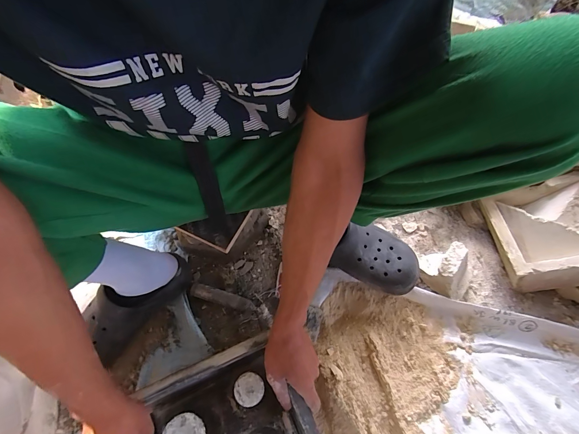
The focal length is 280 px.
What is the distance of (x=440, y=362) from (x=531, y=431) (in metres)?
0.167

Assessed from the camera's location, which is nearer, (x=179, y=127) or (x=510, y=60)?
(x=510, y=60)

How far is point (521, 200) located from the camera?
2.013 ft

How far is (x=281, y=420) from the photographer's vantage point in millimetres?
467

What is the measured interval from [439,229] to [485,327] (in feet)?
0.700

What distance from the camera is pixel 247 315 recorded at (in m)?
0.574

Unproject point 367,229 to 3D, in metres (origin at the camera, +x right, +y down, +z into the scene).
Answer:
(0.154, 0.025, 0.559)

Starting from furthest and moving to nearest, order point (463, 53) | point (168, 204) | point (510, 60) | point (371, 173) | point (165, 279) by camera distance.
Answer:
1. point (165, 279)
2. point (168, 204)
3. point (371, 173)
4. point (463, 53)
5. point (510, 60)

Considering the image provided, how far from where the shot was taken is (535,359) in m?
0.527

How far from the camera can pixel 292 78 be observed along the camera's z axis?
22.3 cm

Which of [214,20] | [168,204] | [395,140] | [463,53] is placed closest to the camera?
[214,20]

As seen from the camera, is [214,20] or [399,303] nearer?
[214,20]

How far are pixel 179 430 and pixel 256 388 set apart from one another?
0.111 m

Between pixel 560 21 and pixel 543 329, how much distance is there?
555mm

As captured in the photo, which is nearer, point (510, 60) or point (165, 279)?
point (510, 60)

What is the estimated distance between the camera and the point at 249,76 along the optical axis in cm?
21.4

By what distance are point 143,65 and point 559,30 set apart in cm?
30.2

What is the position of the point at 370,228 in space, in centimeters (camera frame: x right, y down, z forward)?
(15.9, 2.3, 55.9)

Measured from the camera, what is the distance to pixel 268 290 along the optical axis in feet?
1.959

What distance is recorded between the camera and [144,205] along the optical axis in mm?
352

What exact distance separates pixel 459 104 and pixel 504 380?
54.5cm

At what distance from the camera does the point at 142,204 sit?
349mm

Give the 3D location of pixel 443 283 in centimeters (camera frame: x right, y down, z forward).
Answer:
(29.6, 12.8, 54.7)
